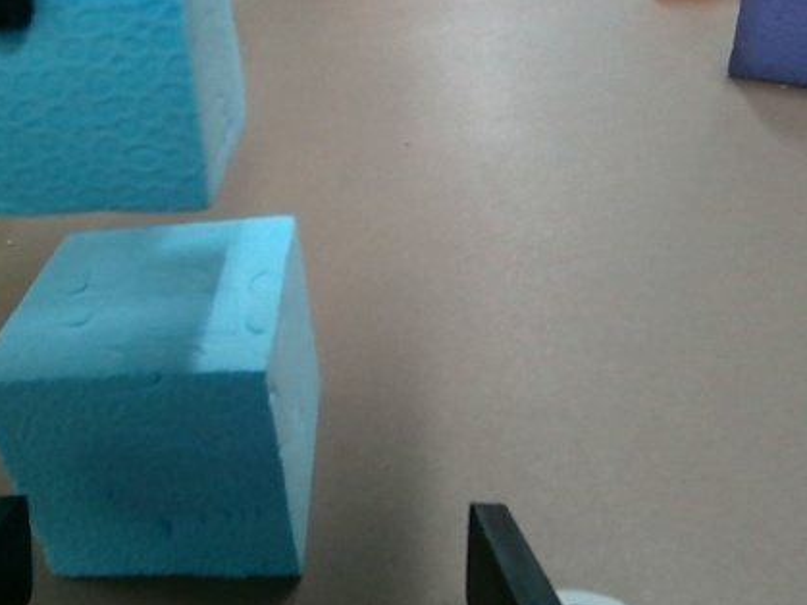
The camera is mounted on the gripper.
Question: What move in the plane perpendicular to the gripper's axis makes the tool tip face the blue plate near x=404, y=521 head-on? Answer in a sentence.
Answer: There isn't a blue plate in this view.

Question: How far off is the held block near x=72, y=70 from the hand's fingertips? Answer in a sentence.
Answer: The separation between the fingertips and the held block near x=72, y=70 measures 4.1 inches.

